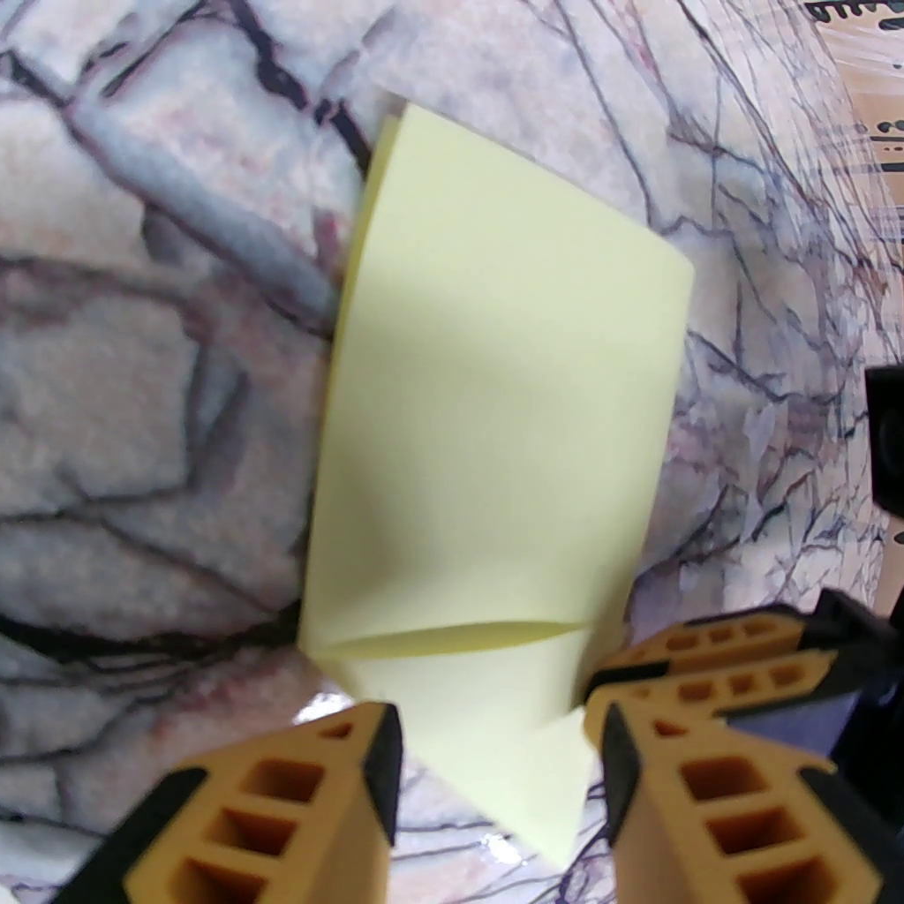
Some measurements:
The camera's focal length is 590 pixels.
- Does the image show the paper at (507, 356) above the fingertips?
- Yes.
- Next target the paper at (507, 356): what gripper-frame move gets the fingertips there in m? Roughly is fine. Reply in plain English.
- Move the gripper 0.01 metres to the right, 0.04 metres up and 0.05 metres forward.
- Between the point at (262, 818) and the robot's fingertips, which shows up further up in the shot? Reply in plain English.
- In the shot, the robot's fingertips appear further up.
